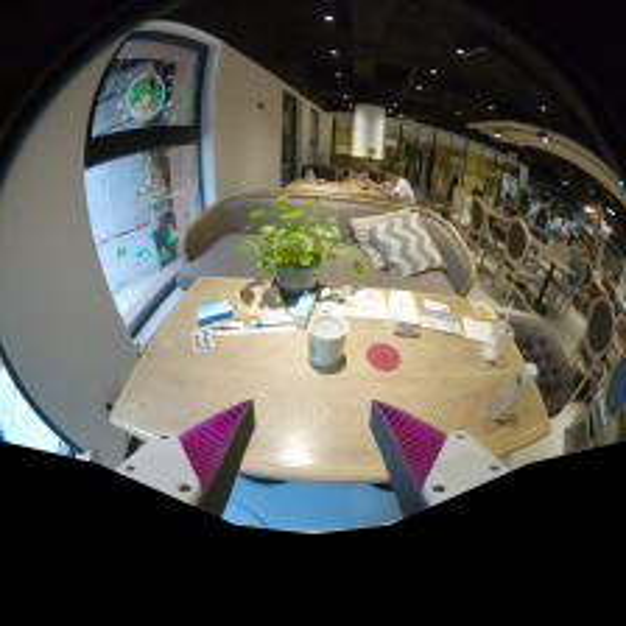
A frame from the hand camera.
how much deeper in the frame is point column 482, row 258 than the wooden table near column 308, row 415
In inches, please.
That's about 101.4 inches.
Along the viewing direction, how far away is the blue seat near column 308, row 504 (inches)?
31.5 inches from the camera.
Nearer to camera: the red coaster near column 384, row 356, or the small grey-green cup near column 328, row 342?
The small grey-green cup, it seems.
